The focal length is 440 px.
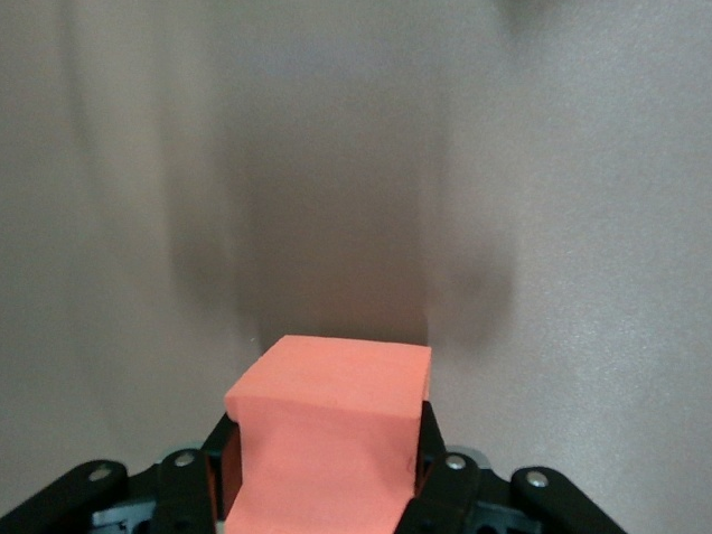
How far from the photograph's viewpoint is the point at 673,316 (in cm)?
15.3

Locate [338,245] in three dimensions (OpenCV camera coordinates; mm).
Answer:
(-7, -9, 184)

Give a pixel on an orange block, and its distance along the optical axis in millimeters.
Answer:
(335, 440), 130 millimeters

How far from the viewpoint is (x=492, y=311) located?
171 millimetres

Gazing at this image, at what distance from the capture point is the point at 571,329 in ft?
0.536

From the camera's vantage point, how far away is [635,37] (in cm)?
14.4

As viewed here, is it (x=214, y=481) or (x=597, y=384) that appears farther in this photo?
(x=597, y=384)

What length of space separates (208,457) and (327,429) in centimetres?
3.4

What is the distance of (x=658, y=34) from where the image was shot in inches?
5.58

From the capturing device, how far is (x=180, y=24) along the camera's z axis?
18.9cm

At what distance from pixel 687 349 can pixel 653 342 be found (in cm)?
1.1

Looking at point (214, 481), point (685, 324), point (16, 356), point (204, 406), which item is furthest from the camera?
point (16, 356)

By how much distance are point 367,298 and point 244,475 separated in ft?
0.268

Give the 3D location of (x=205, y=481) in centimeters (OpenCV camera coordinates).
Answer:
(-3.6, 5.1, 10.2)

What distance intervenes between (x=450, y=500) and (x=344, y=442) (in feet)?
0.142

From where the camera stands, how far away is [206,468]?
110mm

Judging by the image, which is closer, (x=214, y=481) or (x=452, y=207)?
(x=214, y=481)

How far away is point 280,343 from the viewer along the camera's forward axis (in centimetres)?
17.7
